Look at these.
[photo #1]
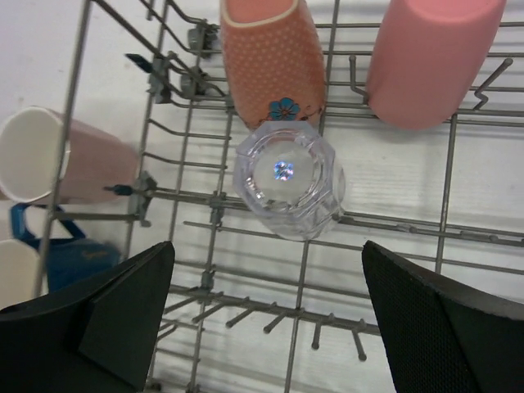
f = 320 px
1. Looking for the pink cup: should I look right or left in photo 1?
right
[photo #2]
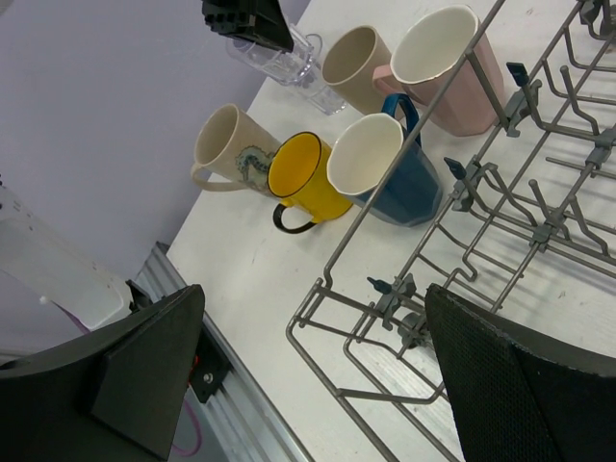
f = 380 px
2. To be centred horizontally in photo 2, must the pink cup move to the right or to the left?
left
